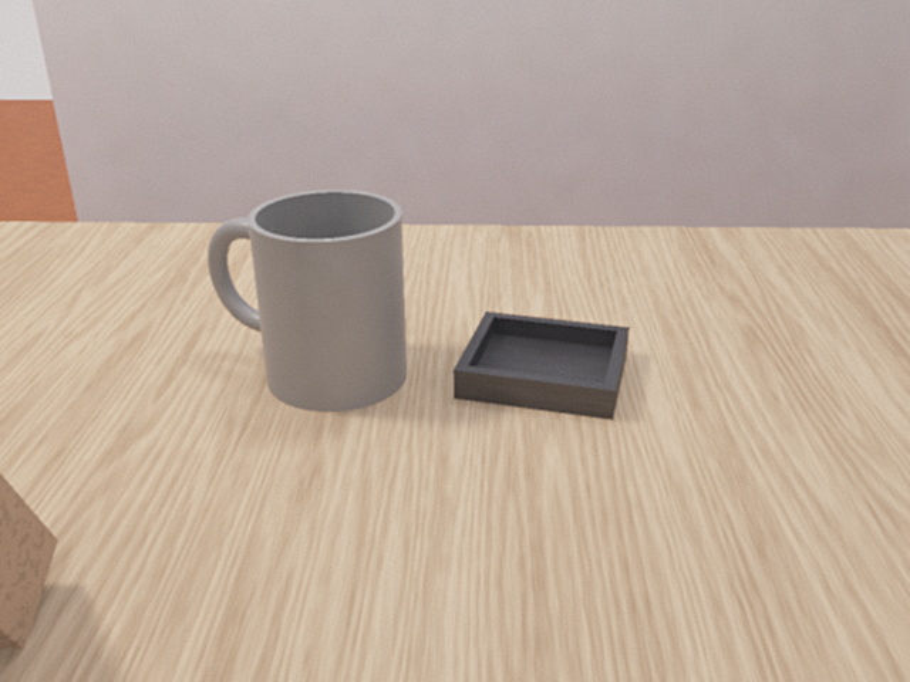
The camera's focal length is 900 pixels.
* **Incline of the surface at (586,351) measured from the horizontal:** 1 deg
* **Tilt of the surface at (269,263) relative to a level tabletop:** 90 deg
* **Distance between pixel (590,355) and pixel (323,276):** 14.4 cm
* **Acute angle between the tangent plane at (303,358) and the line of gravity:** 0 deg
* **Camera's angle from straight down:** 62 deg
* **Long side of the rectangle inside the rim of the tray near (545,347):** 6.3 cm
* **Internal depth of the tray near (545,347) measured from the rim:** 1.0 cm
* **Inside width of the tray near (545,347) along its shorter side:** 5.4 cm
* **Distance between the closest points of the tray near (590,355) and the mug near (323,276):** 2.7 cm
